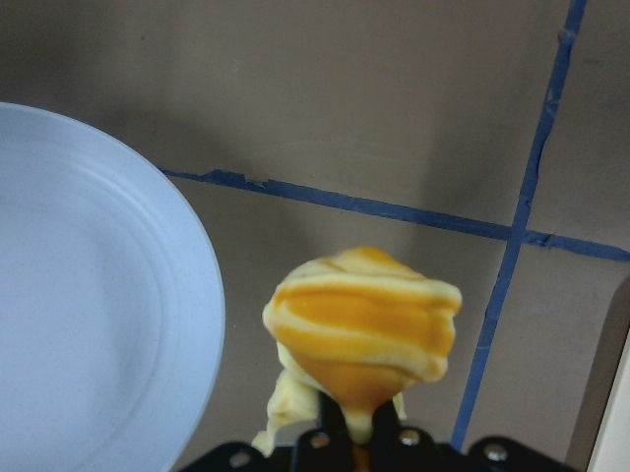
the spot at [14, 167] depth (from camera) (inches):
10.9
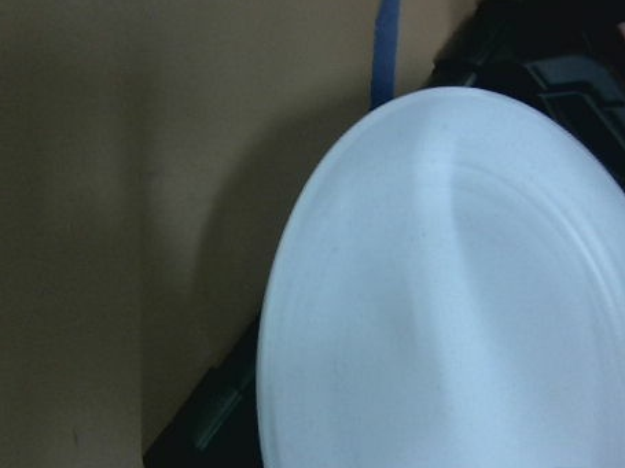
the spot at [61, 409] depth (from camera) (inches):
8.6
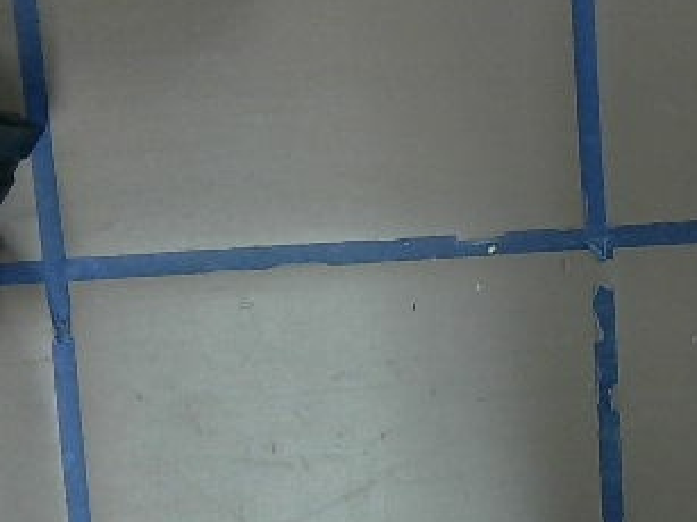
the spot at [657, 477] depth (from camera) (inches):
18.3
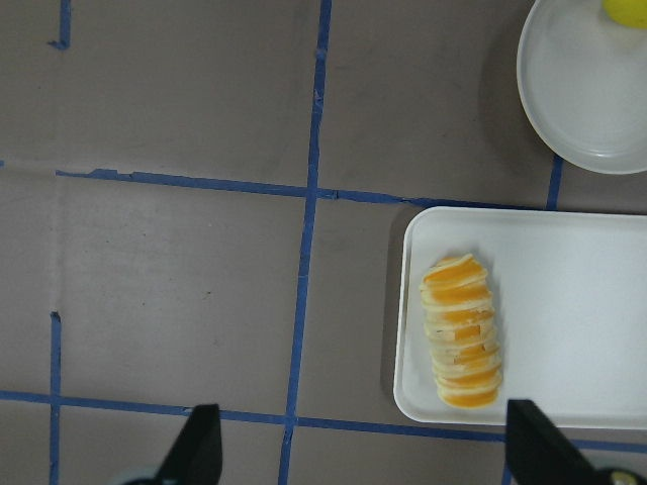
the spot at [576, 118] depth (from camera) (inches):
17.2
